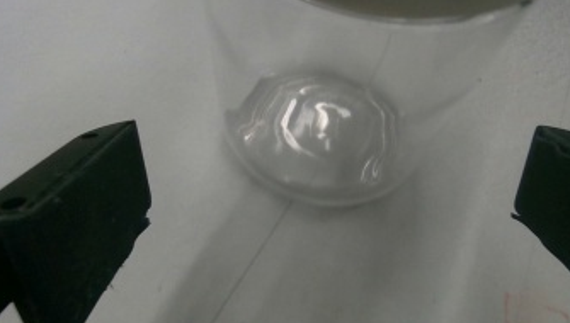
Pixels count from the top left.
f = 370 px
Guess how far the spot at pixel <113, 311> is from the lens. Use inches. 4.7 in, roughly.
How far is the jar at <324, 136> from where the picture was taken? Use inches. I'd estimate 6.3 in.
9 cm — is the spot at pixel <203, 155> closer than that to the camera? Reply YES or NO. NO.
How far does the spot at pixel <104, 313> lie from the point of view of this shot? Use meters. Approximately 0.120 m.
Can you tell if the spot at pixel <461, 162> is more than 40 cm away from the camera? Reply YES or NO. NO.
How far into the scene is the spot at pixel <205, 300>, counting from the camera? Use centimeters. Looks like 12.3 cm.
